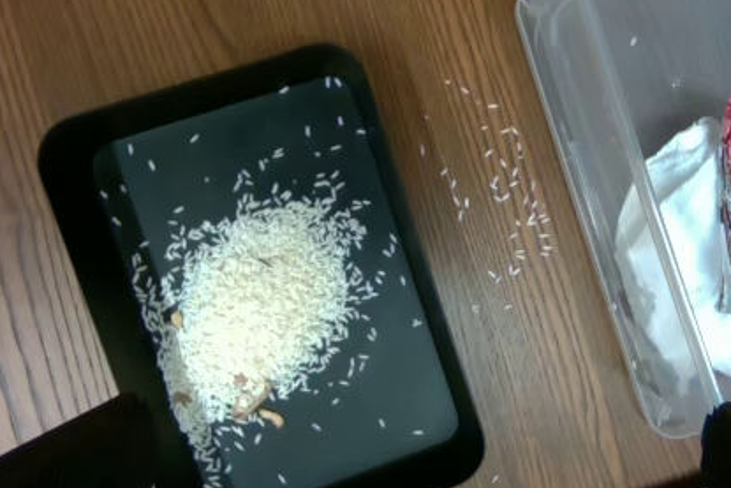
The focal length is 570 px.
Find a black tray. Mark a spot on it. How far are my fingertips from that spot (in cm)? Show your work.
Where the fingertips would meet: pixel (428, 427), depth ≈ 9.5 cm
Black tray: pixel (358, 467), depth ≈ 36.9 cm
Forward = object depth - fingertip depth = 36.9 - 9.5 = 27.4 cm
Right of the fingertips ≈ -4.8 cm
Down from the fingertips ≈ 12.3 cm
Total distance = √(forward² + right² + down²) = √(27.4² + (-4.8)² + 12.3²) = 30.4 cm
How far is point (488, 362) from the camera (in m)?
0.38
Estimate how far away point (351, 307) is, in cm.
36.5
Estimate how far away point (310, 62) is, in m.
0.34
